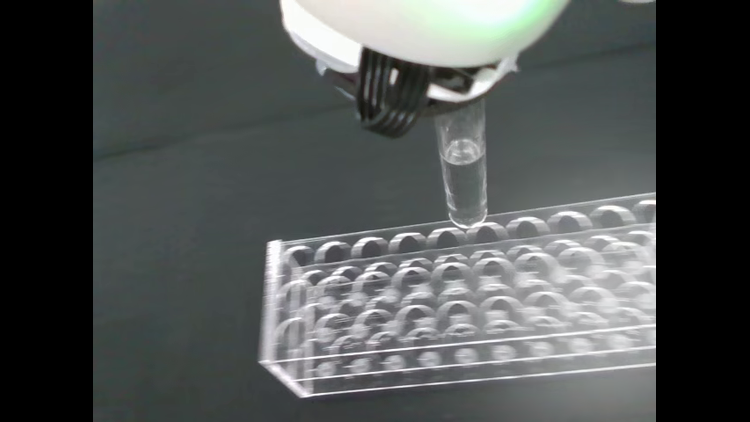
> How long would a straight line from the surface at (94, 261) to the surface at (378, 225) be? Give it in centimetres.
24.6 cm
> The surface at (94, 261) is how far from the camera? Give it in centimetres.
46.1 cm
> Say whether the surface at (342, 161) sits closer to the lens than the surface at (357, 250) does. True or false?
false
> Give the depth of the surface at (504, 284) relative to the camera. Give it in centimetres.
37.3 cm
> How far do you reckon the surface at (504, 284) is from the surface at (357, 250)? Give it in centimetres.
10.8 cm
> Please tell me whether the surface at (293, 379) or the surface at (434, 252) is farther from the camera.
the surface at (434, 252)
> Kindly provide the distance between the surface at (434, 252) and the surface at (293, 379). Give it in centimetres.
13.4 cm
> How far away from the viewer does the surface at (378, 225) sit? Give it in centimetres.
42.3 cm
